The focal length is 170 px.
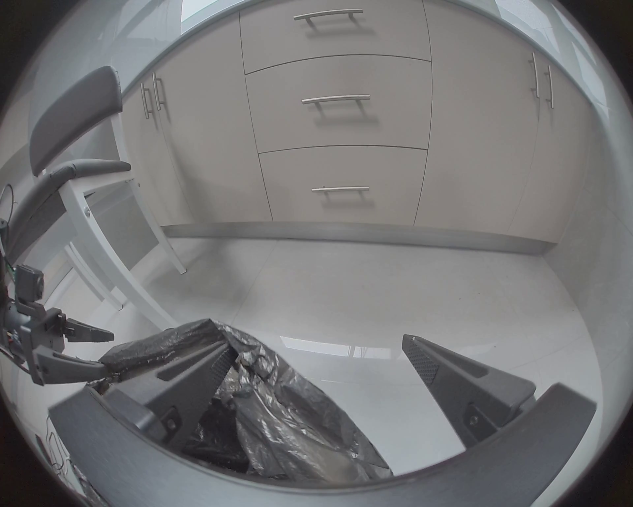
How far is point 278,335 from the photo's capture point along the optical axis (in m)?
0.368

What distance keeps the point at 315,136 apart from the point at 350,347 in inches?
19.76

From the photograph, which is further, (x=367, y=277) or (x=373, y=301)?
(x=367, y=277)

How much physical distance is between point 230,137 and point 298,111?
0.693ft

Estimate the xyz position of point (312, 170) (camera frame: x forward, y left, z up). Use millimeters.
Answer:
(436, 13, 227)

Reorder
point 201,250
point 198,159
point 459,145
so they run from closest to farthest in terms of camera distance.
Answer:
point 459,145 → point 198,159 → point 201,250

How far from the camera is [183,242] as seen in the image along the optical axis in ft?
2.460

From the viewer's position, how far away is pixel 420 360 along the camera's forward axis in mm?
70

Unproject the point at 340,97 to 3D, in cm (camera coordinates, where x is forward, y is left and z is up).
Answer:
(29.8, -5.2, 35.0)

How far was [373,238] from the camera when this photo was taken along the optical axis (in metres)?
0.600

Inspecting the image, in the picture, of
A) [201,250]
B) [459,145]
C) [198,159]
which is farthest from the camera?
[201,250]

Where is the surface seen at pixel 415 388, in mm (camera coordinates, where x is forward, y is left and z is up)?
(245, -188, -257)

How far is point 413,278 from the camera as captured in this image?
46.4 cm

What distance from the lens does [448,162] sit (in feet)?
1.120

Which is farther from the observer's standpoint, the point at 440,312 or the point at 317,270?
the point at 317,270

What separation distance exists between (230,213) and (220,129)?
288 millimetres

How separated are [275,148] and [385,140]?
0.938 ft

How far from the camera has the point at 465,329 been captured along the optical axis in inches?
12.30

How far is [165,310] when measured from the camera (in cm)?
42.4

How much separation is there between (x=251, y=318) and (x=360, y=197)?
1.433 ft

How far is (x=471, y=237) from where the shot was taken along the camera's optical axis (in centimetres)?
49.5

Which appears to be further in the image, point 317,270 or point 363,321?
point 317,270

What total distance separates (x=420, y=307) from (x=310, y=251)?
1.281 feet
